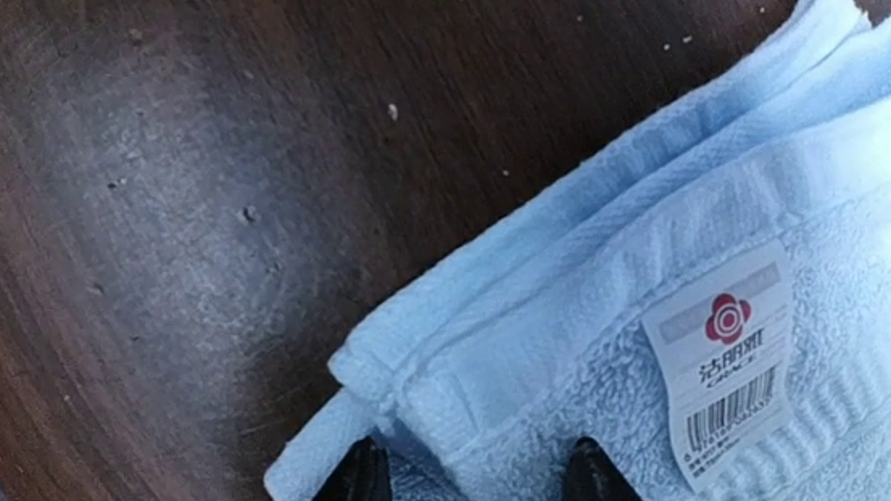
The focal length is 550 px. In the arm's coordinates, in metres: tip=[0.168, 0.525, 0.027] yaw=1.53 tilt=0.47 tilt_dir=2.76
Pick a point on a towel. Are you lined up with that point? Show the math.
Towel: pixel (825, 152)
Going straight down, the gripper lands at: (476, 465)
Gap right in the image: about 0.068 m
Gap up in the image: about 0.058 m
Image right, in the arm's axes = (cos(yaw), sin(yaw)) = (cos(1.53), sin(1.53)) = (0.041, 0.999)
Image up, in the arm's axes = (-sin(yaw), cos(yaw)) = (-0.999, 0.041)
Move = gap right * image right + gap up * image up = 0.068 * (0.041, 0.999) + 0.058 * (-0.999, 0.041) = (-0.055, 0.070) m
New position = tip + move = (0.168, 0.525) + (-0.055, 0.070) = (0.113, 0.595) m
Length of the move = sqrt((-0.055)^2 + 0.070^2) = 0.089 m
Lined up (within 0.02 m)? 0.089 >= 0.02, so no
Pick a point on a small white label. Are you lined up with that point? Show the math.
Small white label: pixel (719, 335)
Going straight down, the gripper lands at: (476, 465)
Gap right in the image: about 0.043 m
Gap up in the image: about 0.024 m
Image right, in the arm's axes = (cos(yaw), sin(yaw)) = (cos(1.53), sin(1.53)) = (0.041, 0.999)
Image up, in the arm's axes = (-sin(yaw), cos(yaw)) = (-0.999, 0.041)
Move = gap right * image right + gap up * image up = 0.043 * (0.041, 0.999) + 0.024 * (-0.999, 0.041) = (-0.022, 0.044) m
New position = tip + move = (0.168, 0.525) + (-0.022, 0.044) = (0.146, 0.569) m
Length of the move = sqrt((-0.022)^2 + 0.044^2) = 0.049 m
Lined up (within 0.02 m)? 0.049 >= 0.02, so no
